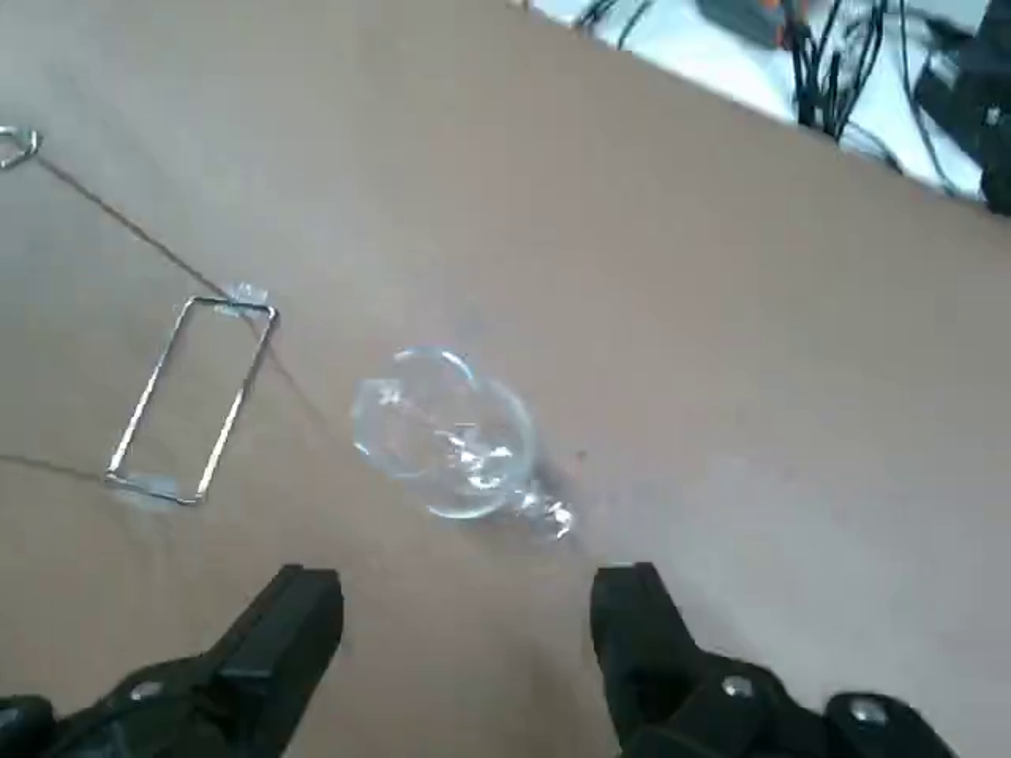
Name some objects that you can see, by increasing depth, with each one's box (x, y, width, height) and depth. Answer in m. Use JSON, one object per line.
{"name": "black cable", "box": [840, 122, 65, 52], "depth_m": 0.477}
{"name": "black cable", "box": [844, 6, 131, 45], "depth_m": 0.488}
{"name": "clear glass flask", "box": [352, 347, 221, 191], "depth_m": 0.489}

